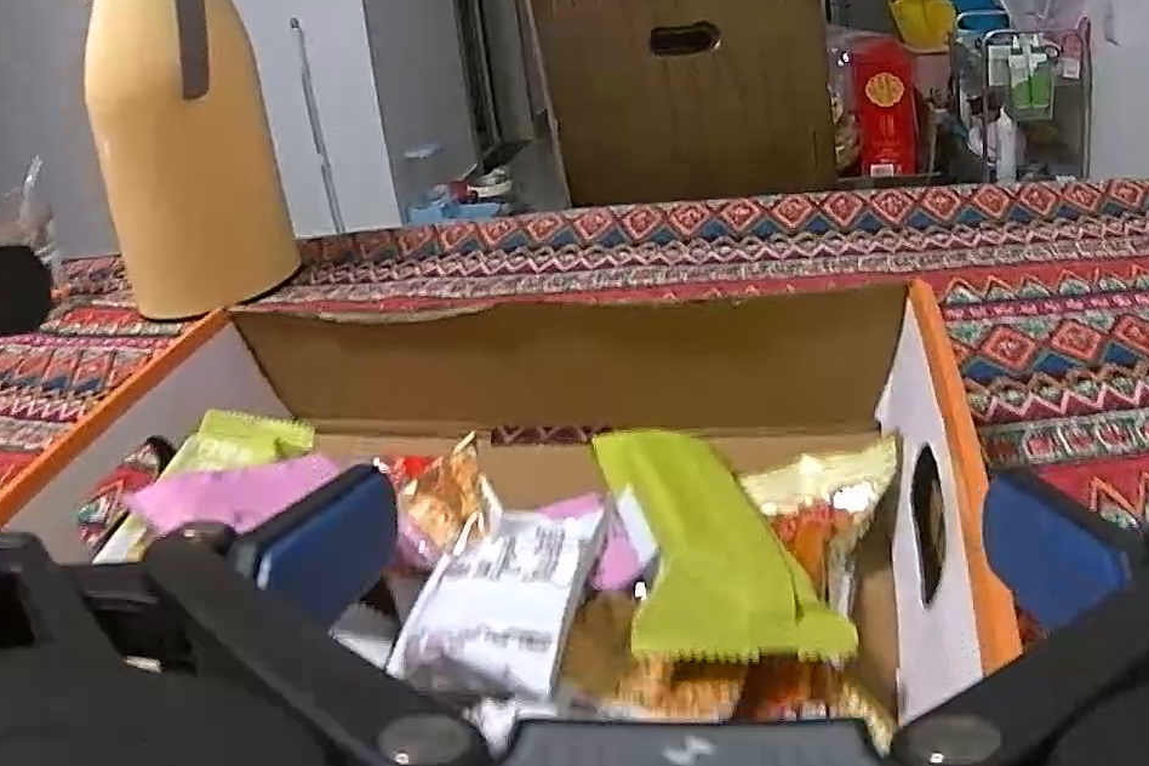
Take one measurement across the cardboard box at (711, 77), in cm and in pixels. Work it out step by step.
Actual size ≈ 37.3 cm
Endpoints: (547, 92), (825, 68)
Apparent size = √((825 - 547)² + (92 - 68)²) = 279 px
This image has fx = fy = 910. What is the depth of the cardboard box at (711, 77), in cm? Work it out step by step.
Depth = focal length × actual size / apparent size = 910 × 37.3 / 279 = 121.7 cm
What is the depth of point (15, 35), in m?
2.694
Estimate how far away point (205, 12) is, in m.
0.537
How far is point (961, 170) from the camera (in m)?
2.052
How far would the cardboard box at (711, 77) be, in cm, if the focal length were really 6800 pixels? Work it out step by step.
Depth = focal length × actual size / apparent size = 6800 × 37.3 / 279 = 909.1 cm
